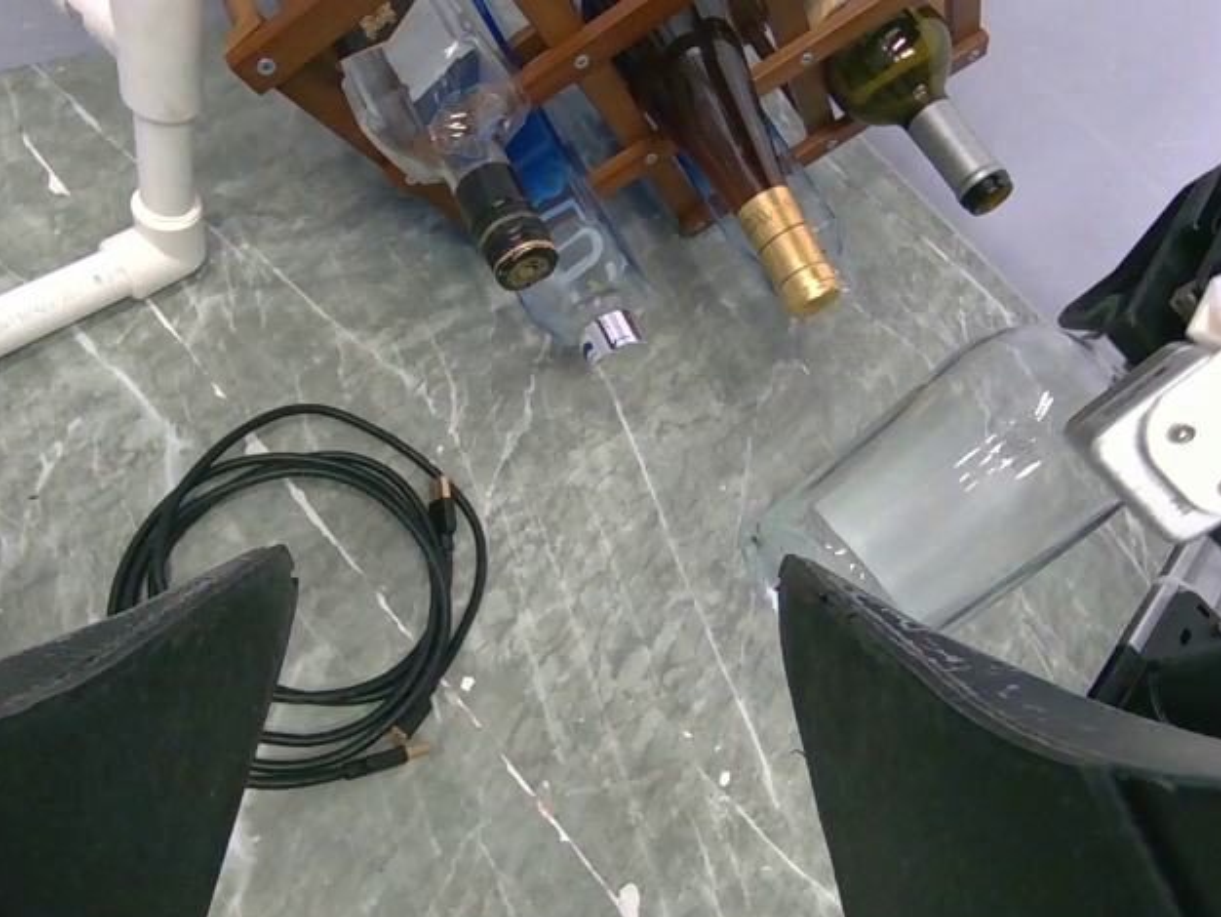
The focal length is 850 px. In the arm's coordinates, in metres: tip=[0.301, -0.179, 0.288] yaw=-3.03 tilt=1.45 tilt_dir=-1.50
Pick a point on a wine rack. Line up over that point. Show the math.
Wine rack: at (279, 43)
Where the gripper would land: (367, 820)
Gap right in the image ~ -0.089 m
Gap up in the image ~ 0.263 m
Image right, in the arm's axes = (cos(yaw), sin(yaw)) = (cos(-3.03), sin(-3.03)) = (-0.994, -0.111)
Image up, in the arm's axes = (-sin(yaw), cos(yaw)) = (0.111, -0.994)
Move = gap right * image right + gap up * image up = -0.089 * (-0.994, -0.111) + 0.263 * (0.111, -0.994) = (0.118, -0.252) m
Goal = tip + move = (0.301, -0.179) + (0.118, -0.252) = (0.419, -0.431) m
Distance to move = sqrt(0.118**2 + (-0.252)**2) = 0.278 m
Lined up before moving (within 0.02 m)? 0.278 >= 0.02, so no
